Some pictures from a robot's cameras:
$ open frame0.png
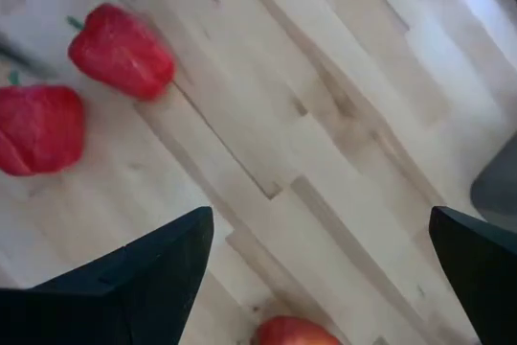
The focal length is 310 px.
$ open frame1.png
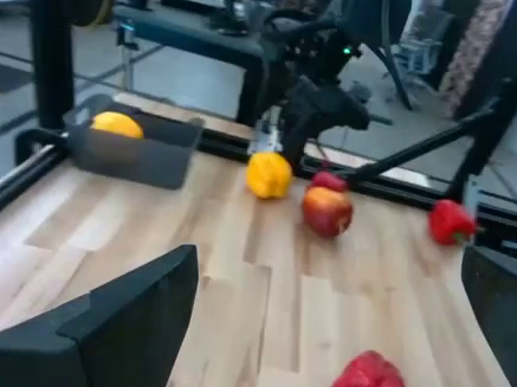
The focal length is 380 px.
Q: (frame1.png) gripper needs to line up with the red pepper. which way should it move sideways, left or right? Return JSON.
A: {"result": "right"}
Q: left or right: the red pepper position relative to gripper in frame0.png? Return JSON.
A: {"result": "left"}
